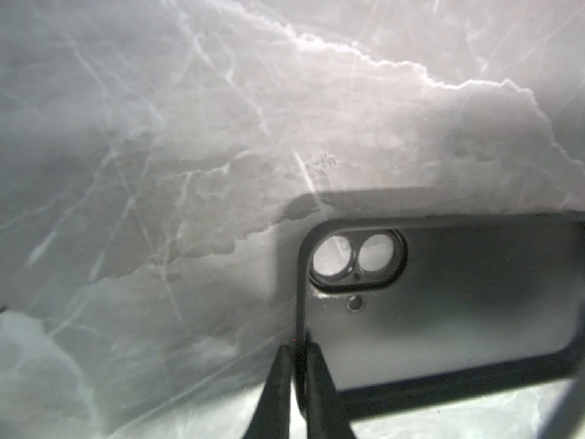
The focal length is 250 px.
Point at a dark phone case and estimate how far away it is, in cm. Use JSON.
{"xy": [482, 319], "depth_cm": 11.5}
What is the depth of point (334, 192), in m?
0.094
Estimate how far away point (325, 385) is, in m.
0.072
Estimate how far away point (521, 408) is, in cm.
13.2
